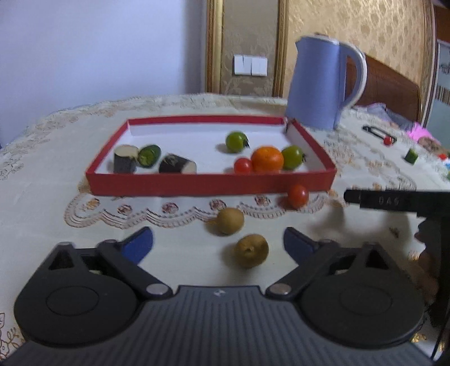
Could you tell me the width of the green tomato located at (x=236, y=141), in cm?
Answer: 3.3 cm.
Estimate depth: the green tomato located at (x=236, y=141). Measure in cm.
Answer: 31.2 cm.
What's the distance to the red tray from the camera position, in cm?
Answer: 36.5 cm.
